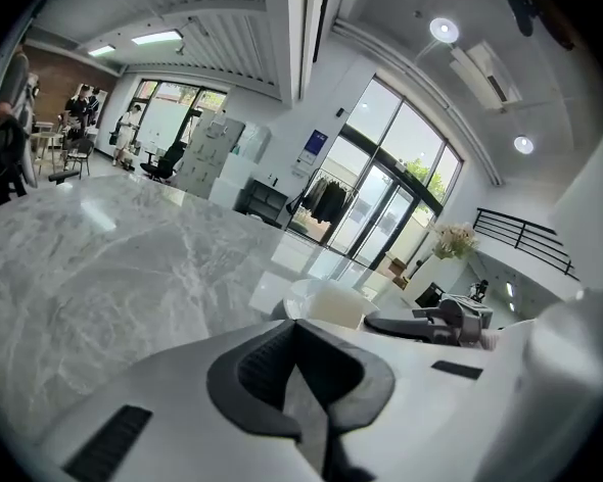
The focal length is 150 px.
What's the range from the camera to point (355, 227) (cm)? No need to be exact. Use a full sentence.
Seen from the camera, point (355, 227) lies at a depth of 354 cm.
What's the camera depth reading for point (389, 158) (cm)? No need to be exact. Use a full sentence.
In camera coordinates, point (389, 158) has a depth of 302 cm.
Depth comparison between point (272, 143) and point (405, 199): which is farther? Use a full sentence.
Of point (272, 143) and point (405, 199), the one sitting further away is point (405, 199).
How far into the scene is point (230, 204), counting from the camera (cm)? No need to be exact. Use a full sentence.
Point (230, 204) has a depth from the camera of 246 cm.
